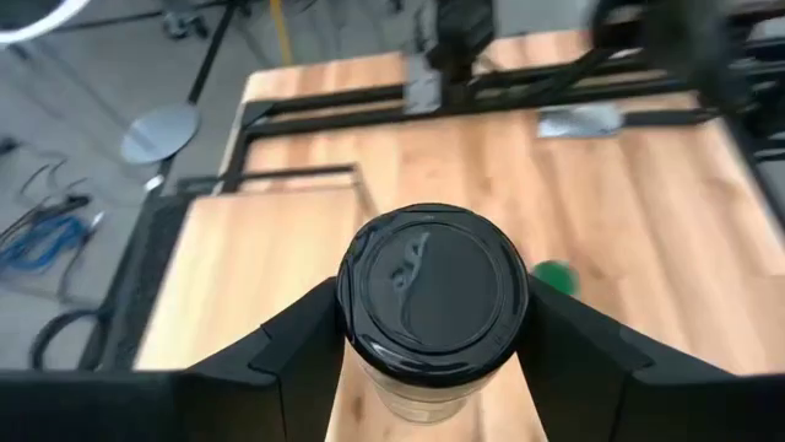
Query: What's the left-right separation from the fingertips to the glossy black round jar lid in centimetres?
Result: 0.2 to the left
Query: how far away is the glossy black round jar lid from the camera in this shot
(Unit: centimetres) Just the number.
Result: 8.6
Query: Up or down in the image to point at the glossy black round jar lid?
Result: up
